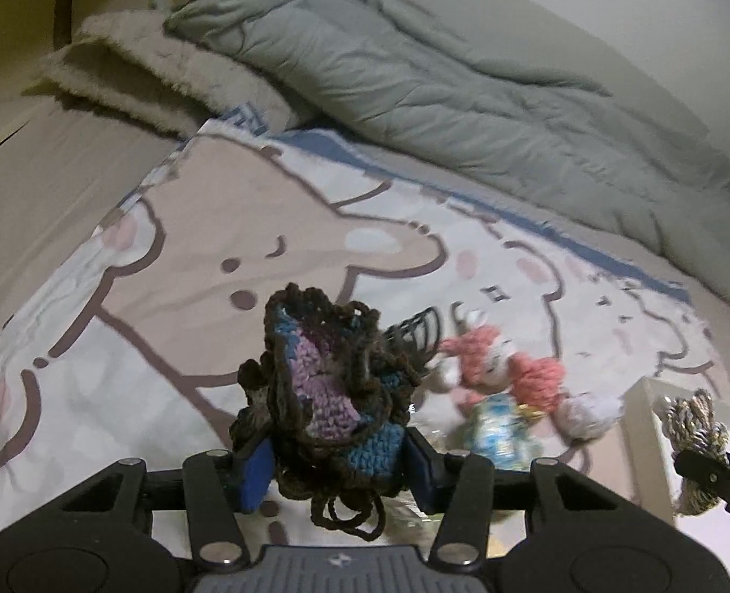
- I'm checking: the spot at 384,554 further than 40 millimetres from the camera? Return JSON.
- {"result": true}
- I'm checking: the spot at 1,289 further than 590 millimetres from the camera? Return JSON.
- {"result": false}
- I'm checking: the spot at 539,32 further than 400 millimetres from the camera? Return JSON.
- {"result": true}
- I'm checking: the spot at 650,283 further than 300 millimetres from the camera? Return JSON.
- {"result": true}
